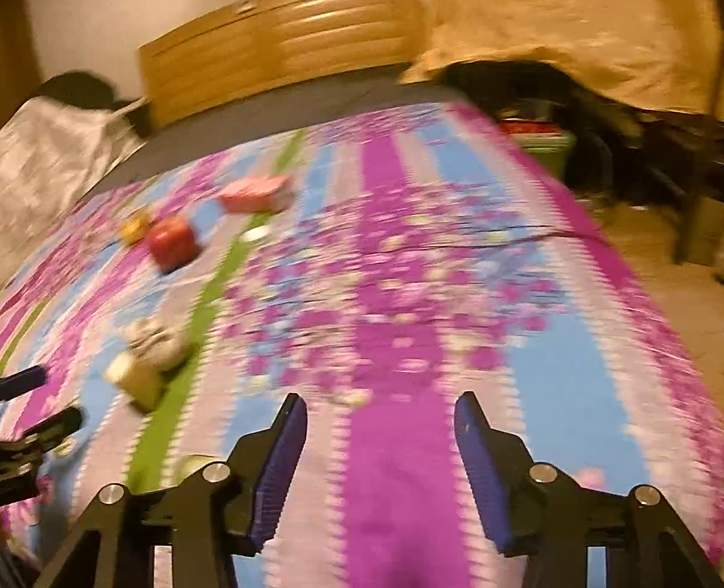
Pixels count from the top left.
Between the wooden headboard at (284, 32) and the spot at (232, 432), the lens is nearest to the spot at (232, 432).
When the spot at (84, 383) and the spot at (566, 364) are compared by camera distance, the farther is the spot at (84, 383).
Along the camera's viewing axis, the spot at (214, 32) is 146.4cm out.
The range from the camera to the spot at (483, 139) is 61.0cm.
